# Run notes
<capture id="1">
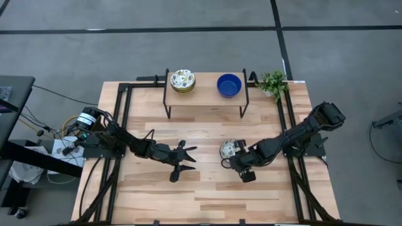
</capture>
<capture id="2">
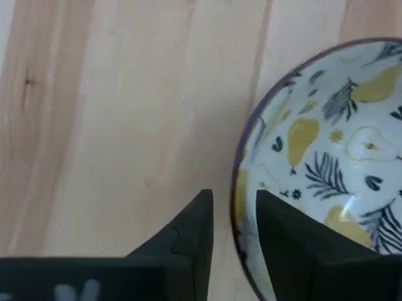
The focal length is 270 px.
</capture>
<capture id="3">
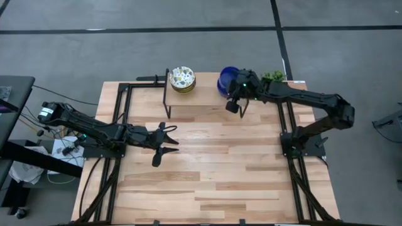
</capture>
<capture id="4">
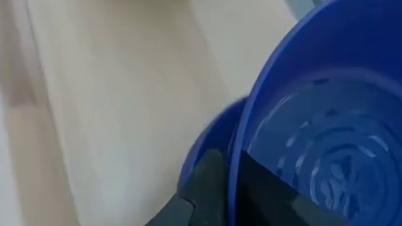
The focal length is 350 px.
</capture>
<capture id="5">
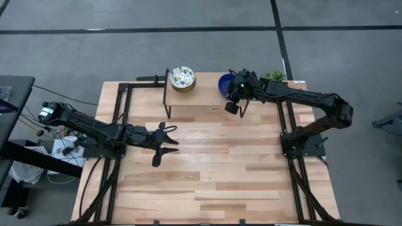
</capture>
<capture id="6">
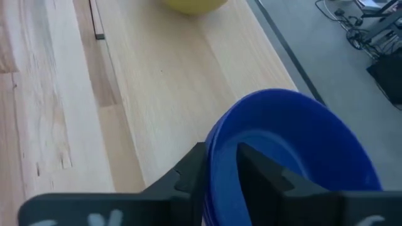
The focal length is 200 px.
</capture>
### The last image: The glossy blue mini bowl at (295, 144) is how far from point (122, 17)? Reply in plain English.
~8.2 inches

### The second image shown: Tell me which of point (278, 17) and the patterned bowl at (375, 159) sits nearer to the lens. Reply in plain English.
The patterned bowl at (375, 159) sits closer.

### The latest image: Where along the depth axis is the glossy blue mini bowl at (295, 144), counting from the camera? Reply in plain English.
I'd say 6.0 inches.

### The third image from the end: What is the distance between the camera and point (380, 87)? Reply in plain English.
Somewhere near 5.8 inches.

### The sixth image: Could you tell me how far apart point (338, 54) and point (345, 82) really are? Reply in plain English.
approx 14.8 inches

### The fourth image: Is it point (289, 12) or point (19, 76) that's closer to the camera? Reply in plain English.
Looks like point (289, 12).

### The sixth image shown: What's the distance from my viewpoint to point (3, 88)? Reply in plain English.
Its depth is about 11.3 inches.

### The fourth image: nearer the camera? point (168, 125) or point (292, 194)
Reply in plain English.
It's point (292, 194).

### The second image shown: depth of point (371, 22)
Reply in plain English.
Roughly 6.3 inches from the viewpoint.

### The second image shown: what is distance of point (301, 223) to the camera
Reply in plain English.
Looks like 2.9 inches.

